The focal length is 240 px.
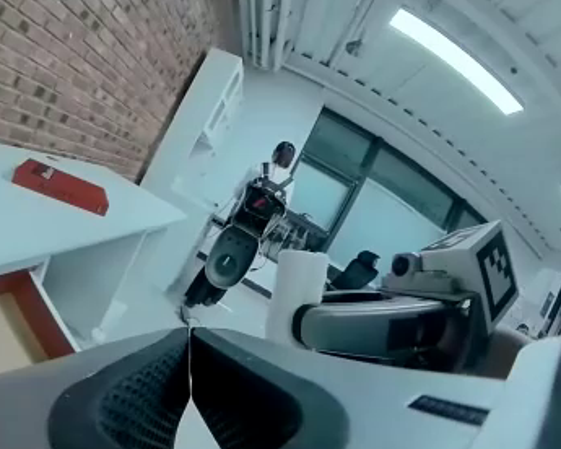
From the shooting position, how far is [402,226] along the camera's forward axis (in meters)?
3.876

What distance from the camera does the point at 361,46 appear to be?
2.019 m

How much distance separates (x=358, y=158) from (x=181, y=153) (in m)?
2.746

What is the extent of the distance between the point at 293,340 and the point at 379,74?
3511 millimetres

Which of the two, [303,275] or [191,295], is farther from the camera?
[191,295]

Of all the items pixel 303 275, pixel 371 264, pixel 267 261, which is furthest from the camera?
pixel 267 261

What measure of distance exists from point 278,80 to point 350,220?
7.162 ft

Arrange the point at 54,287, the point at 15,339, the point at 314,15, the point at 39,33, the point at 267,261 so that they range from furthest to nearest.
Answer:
1. the point at 267,261
2. the point at 314,15
3. the point at 54,287
4. the point at 39,33
5. the point at 15,339

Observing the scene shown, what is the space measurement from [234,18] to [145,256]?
2420mm

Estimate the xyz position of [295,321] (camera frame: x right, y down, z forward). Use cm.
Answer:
(1.1, 5.9, 15.2)

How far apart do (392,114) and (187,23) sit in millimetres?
2952

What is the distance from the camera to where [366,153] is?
3.711 meters

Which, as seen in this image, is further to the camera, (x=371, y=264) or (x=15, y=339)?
(x=371, y=264)

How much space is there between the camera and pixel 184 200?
1.828m

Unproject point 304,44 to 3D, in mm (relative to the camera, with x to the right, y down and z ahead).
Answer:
(458, -2250, 2815)

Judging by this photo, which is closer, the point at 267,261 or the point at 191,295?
the point at 191,295

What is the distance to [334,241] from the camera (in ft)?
12.236

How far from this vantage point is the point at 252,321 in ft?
8.376

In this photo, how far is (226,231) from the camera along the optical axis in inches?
71.87

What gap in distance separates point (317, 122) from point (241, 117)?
3.778 ft

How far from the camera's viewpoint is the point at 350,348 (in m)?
0.145

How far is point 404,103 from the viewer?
3174 millimetres

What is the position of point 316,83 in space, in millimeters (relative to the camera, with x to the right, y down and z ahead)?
(581, -1875, 3187)
